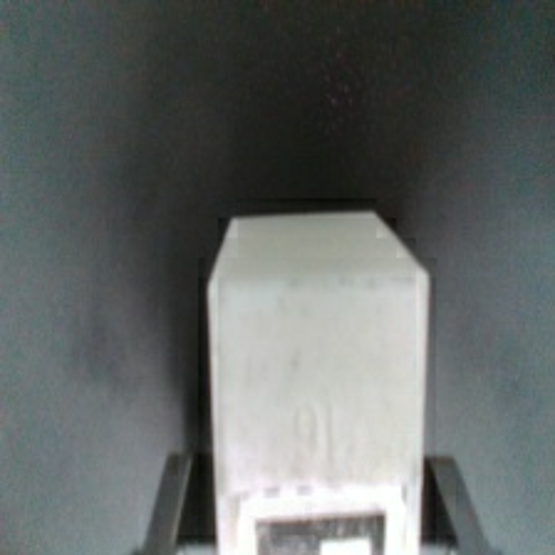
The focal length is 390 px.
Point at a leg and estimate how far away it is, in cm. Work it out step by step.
Position in the image: (313, 348)
Opposite edges: (211, 382), (424, 382)
Size in pixels = 424 - 211 = 213 px
True size: about 3.0 cm
Depth = focal length * true size / size in pixels = 390 * 3.0 / 213 = 5.5 cm
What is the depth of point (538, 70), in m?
0.086
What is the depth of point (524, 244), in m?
0.090
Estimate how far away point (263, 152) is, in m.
0.081
